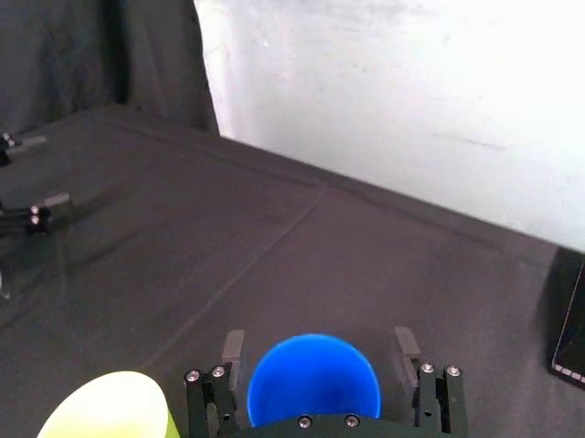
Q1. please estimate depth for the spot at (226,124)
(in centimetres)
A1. 100.5 cm

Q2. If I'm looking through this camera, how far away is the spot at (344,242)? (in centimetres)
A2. 38.5 cm

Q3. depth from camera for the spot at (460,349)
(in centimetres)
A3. 28.2 cm

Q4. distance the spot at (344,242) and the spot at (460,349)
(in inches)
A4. 6.0 in

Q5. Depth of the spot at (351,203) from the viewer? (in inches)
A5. 17.1 in

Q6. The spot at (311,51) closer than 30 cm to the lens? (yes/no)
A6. no

